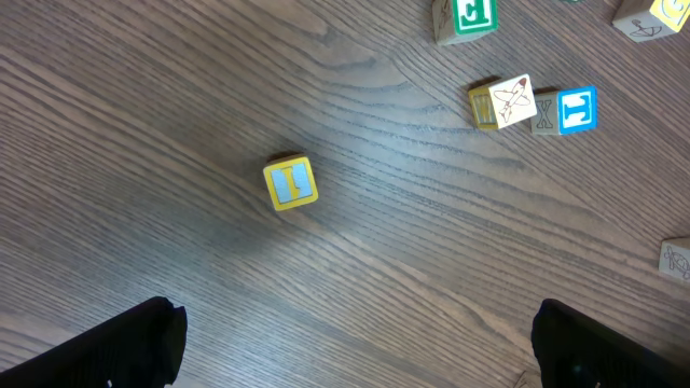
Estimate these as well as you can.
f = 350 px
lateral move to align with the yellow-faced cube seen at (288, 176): left: 37 millimeters
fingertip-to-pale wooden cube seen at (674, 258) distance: 355 millimeters
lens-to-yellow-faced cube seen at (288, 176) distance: 224 millimeters
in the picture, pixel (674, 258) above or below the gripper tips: above
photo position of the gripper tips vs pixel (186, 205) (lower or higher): lower
